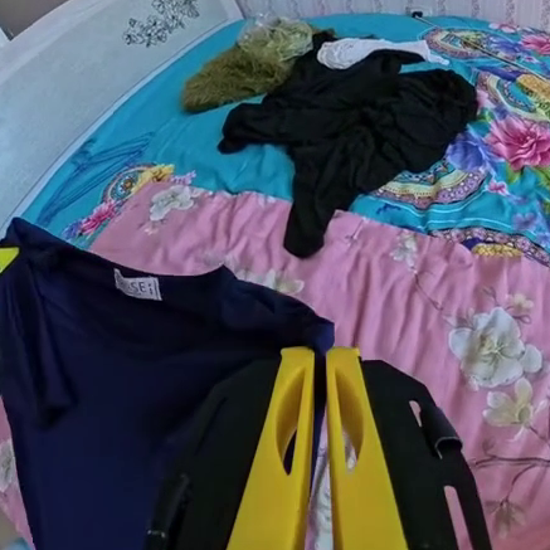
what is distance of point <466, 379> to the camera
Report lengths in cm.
42.3 centimetres, roughly.
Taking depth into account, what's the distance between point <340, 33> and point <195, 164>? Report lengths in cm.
approx 76.7 centimetres
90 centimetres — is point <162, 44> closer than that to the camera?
no
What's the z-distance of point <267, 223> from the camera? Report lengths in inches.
The depth is 27.6 inches.
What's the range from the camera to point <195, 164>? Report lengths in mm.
About 915 millimetres from the camera.
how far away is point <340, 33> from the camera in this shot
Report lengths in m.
It's 1.142 metres away.
